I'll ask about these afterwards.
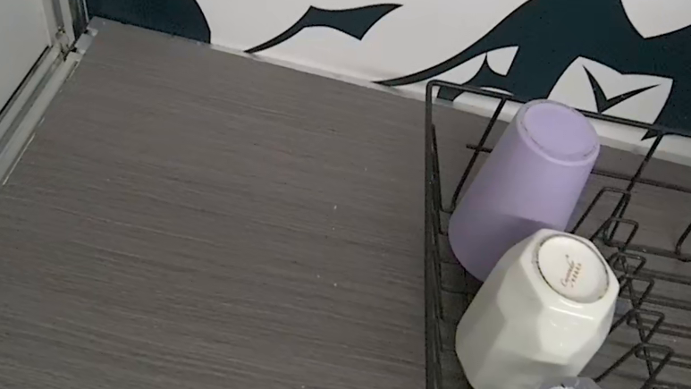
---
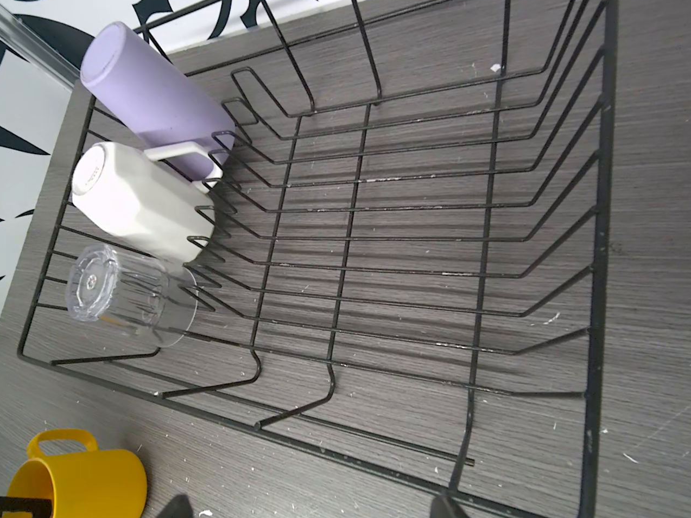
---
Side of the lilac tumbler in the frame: left.
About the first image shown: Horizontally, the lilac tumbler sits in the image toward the right.
